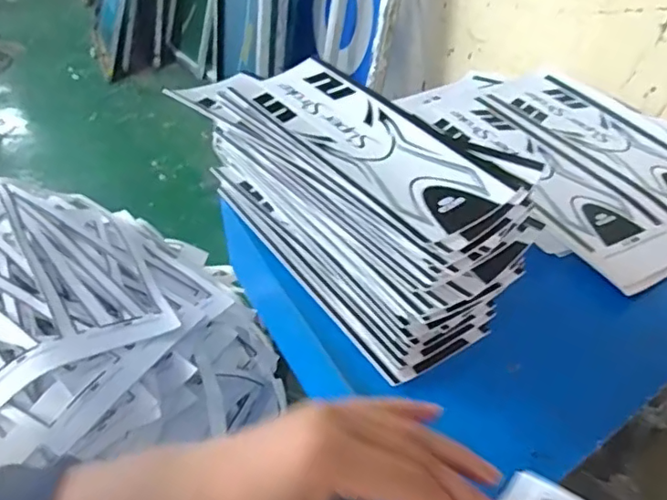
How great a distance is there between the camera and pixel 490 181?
0.396 m

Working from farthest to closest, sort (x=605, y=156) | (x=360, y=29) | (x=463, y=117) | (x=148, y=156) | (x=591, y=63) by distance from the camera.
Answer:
(x=148, y=156), (x=360, y=29), (x=591, y=63), (x=463, y=117), (x=605, y=156)

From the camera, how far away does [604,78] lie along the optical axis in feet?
3.953

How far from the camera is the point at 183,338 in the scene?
715 millimetres

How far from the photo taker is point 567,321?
1.382 ft

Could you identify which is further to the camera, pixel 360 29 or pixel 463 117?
pixel 360 29

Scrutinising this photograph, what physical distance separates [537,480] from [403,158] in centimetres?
24.3

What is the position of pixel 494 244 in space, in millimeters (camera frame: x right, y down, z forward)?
(108, -4, 368)

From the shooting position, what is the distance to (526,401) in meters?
0.376

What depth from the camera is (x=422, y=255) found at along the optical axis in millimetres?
365

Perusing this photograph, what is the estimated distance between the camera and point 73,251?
737 mm

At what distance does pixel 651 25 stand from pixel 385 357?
3.443 ft

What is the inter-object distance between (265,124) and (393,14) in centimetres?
127.1

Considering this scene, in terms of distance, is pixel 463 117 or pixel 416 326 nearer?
pixel 416 326

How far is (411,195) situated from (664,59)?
3.154 feet

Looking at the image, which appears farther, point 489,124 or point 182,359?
point 182,359

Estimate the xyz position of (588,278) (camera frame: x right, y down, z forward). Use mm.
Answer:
(211, 24, 447)

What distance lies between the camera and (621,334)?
408 mm

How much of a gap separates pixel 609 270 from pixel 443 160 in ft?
0.553

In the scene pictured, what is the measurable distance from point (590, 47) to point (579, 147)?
31.25 inches

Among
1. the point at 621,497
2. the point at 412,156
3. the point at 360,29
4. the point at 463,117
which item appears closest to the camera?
the point at 621,497

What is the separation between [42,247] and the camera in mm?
725

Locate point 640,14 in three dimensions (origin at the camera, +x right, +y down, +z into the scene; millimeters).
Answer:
(622, -479, 1092)
